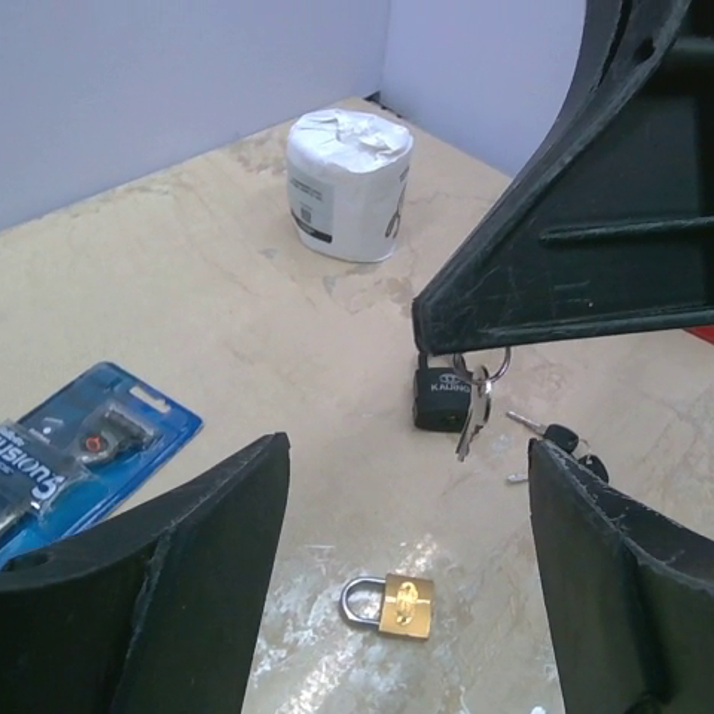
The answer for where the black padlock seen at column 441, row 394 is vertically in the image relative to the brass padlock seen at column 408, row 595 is up.
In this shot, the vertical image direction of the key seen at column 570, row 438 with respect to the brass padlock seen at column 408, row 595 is up.
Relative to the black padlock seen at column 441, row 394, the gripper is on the left.
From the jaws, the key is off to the right as seen in the photo.
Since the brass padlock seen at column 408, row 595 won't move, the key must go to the left in the image to meet it.
